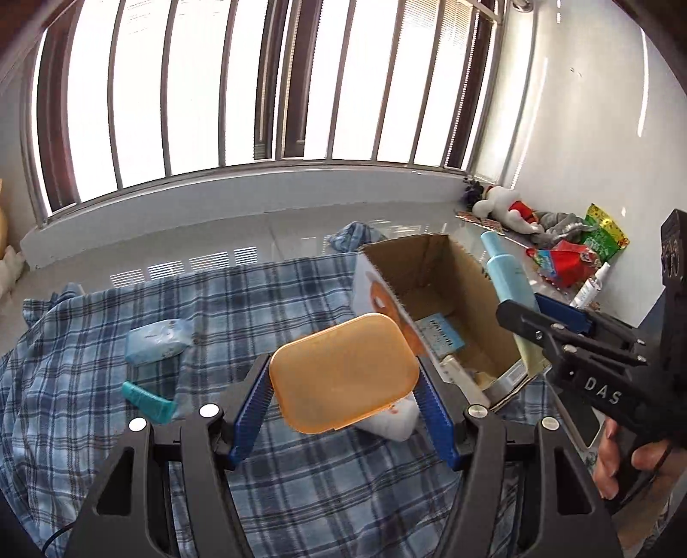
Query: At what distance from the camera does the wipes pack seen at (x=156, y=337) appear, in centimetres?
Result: 23.8cm
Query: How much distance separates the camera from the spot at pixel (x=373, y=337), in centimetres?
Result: 10.8cm
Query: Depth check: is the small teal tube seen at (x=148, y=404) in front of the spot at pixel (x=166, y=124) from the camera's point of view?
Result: Yes
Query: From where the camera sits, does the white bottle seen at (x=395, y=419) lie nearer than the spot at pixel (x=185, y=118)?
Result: Yes
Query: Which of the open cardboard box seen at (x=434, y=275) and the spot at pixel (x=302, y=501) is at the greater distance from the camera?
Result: The open cardboard box seen at (x=434, y=275)
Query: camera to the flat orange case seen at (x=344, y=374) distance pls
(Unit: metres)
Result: 0.098m
